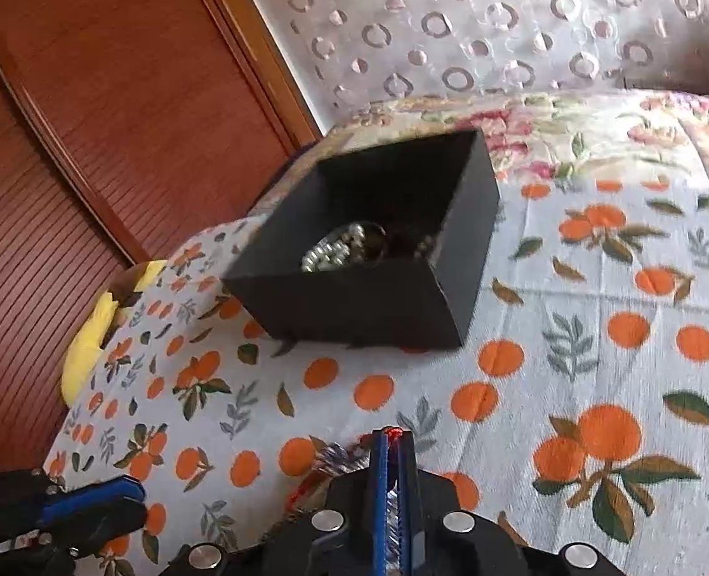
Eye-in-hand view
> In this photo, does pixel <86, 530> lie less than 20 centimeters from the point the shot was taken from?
yes
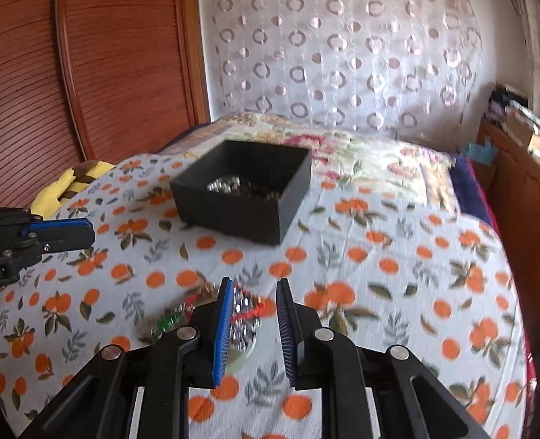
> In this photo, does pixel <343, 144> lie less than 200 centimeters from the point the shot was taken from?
yes
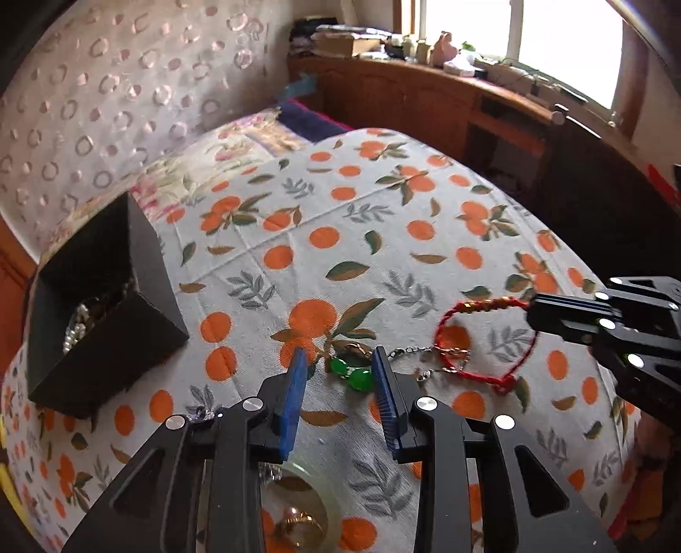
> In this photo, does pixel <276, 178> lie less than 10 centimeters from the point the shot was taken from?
no
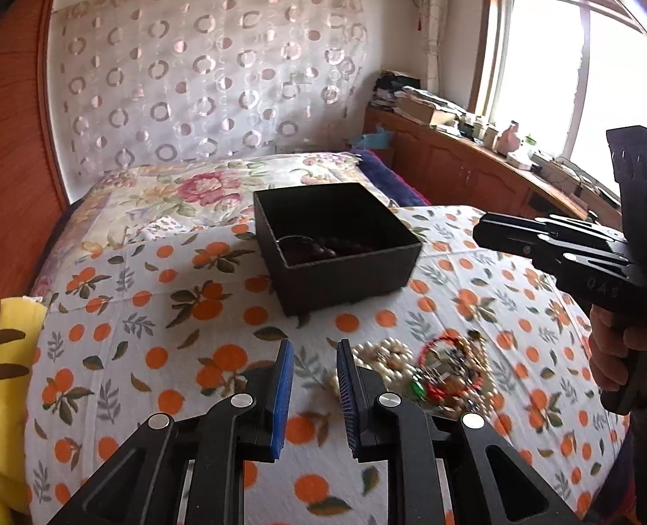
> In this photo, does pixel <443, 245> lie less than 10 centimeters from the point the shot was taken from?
no
